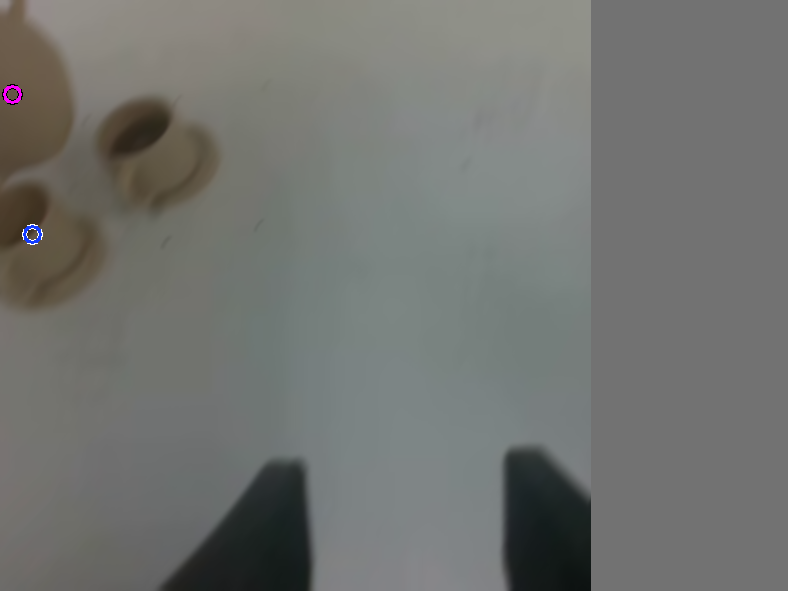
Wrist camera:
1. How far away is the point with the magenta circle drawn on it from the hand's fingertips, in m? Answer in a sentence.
It's 0.389 m.
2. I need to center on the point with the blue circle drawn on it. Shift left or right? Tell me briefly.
From what I can see, left.
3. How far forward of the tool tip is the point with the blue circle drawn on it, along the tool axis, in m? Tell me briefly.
0.332 m ahead.
